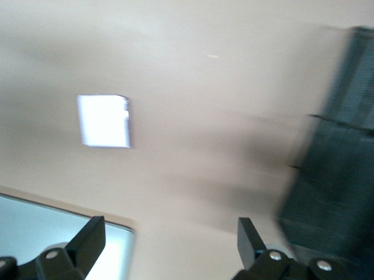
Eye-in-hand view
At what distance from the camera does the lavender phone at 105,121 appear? Approximately 38.6 centimeters.
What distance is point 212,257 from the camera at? Approximately 43.2 centimeters.
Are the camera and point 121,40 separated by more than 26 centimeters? Yep.
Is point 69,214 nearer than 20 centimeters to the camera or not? Nope.
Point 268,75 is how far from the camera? Approximately 34.9 centimeters.
